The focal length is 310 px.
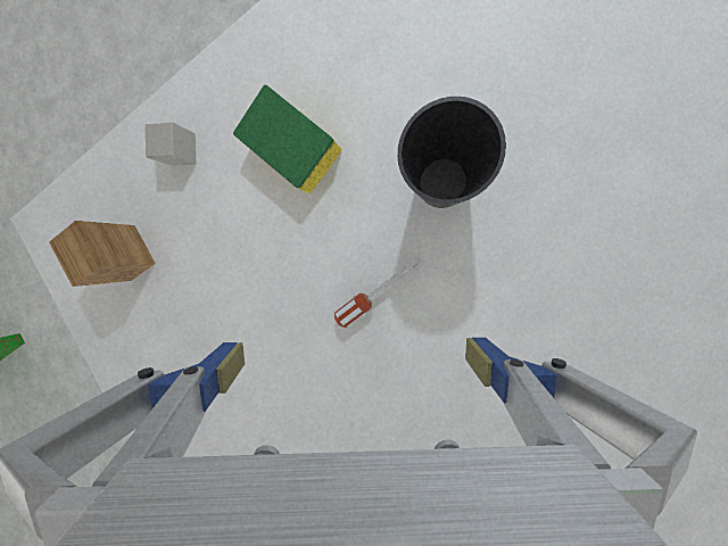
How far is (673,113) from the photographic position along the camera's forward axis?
268 millimetres

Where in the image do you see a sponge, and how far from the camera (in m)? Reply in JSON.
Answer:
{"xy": [287, 140], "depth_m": 0.302}

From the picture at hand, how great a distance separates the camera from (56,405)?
1334mm

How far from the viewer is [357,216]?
330 mm

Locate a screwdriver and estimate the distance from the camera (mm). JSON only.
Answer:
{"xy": [364, 302], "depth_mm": 314}

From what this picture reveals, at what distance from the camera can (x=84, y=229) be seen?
12.84 inches

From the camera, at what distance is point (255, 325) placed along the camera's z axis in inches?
14.33

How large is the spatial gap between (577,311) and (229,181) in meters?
0.390

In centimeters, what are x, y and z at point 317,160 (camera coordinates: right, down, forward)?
(-4.4, -10.8, 29.9)

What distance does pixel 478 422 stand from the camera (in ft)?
1.051

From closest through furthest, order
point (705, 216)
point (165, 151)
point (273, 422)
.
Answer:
point (705, 216), point (165, 151), point (273, 422)

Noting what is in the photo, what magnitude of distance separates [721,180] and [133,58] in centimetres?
160.5

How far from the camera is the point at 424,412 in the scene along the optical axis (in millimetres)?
331

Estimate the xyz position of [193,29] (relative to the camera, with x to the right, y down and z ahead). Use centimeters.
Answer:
(-59.2, -84.9, 108.0)

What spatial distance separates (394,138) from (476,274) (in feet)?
0.530

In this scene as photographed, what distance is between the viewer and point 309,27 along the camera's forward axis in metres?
0.326

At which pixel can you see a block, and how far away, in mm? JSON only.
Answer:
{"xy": [170, 143], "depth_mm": 329}

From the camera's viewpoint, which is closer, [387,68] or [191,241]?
[387,68]

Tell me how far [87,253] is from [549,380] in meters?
0.416

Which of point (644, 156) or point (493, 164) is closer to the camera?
point (493, 164)

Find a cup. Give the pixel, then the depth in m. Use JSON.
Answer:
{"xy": [451, 150], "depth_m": 0.283}
